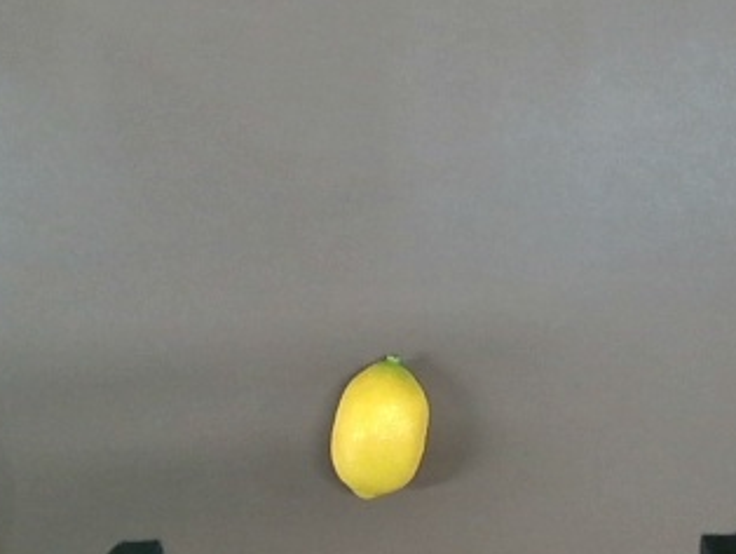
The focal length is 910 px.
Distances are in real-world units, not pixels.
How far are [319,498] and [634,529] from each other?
0.219m

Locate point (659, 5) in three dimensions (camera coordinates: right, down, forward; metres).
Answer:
(0.199, -0.185, 0.591)

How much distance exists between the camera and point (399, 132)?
629 mm

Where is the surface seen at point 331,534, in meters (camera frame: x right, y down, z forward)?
(-0.023, 0.179, 0.656)

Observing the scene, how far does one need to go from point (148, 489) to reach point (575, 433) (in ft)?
0.995

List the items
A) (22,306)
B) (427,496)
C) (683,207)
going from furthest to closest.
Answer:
(22,306), (427,496), (683,207)

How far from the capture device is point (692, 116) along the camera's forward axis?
592 millimetres

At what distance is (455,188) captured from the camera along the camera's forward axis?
624 millimetres

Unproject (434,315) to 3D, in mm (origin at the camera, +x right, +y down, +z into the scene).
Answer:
(47, 26, 633)

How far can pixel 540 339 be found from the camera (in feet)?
2.037

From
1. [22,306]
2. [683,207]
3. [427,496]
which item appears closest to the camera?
[683,207]

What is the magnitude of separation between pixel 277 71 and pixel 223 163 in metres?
0.074

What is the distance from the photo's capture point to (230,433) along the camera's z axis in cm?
66.4

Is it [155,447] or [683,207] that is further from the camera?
[155,447]

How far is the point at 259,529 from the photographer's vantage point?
66.5 cm

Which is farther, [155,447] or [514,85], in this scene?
[155,447]

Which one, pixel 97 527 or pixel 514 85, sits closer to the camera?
pixel 514 85

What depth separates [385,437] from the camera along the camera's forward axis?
583 millimetres

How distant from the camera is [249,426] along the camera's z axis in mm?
661

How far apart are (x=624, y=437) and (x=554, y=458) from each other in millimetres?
51

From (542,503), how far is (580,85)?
290 millimetres

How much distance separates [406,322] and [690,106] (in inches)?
9.67

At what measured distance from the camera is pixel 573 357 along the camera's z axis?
24.31 inches
